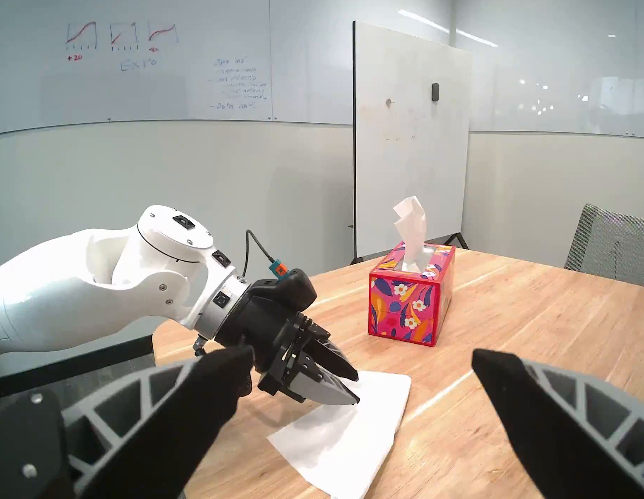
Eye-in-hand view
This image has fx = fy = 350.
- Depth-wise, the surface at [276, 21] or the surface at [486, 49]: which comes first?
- the surface at [276, 21]
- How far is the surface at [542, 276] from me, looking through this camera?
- 0.84 metres
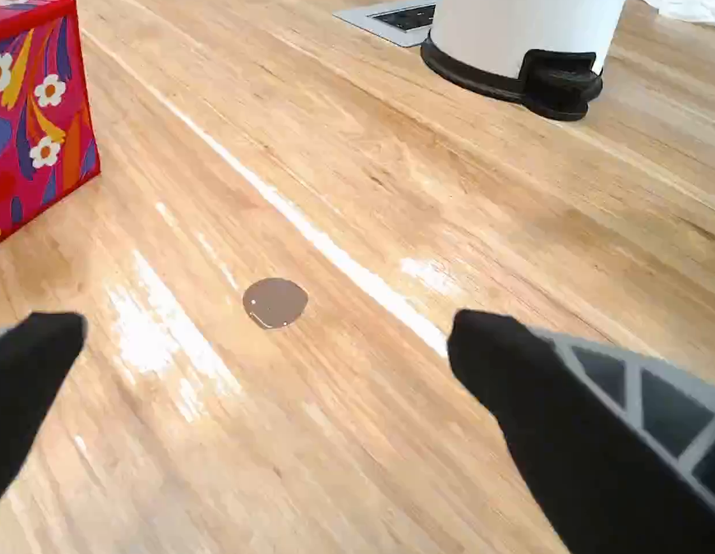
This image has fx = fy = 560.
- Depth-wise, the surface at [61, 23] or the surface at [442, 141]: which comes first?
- the surface at [61, 23]
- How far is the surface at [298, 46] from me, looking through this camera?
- 0.54 metres
